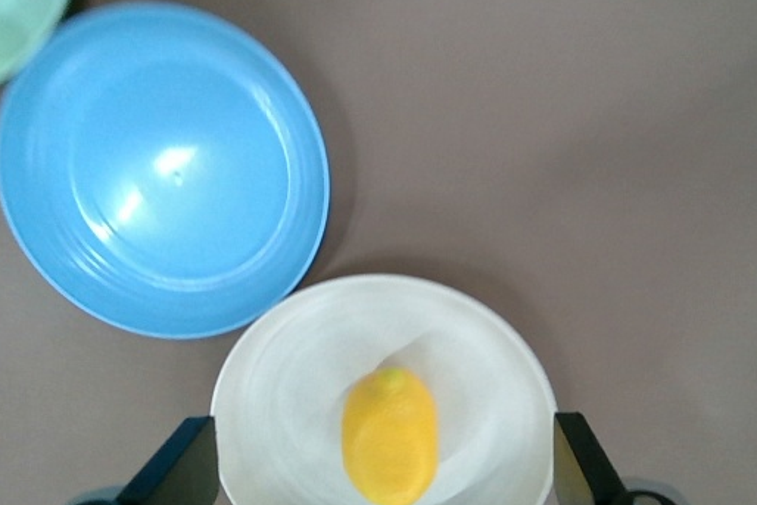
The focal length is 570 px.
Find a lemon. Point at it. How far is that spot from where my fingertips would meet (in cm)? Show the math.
Where the fingertips would meet: at (385, 424), depth ~ 16.4 cm
Lemon: at (389, 436), depth ~ 32.5 cm
Ahead = object depth - fingertip depth = 32.5 - 16.4 = 16.1 cm
Right of the fingertips ~ -0.9 cm
Down from the fingertips ~ 6.6 cm
Straight-line distance = sqrt(ahead**2 + right**2 + down**2) = sqrt(16.1**2 + (-0.9)**2 + 6.6**2) = 17.4 cm
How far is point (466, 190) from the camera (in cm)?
36.0
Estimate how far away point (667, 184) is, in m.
0.36
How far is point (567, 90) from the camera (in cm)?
34.5
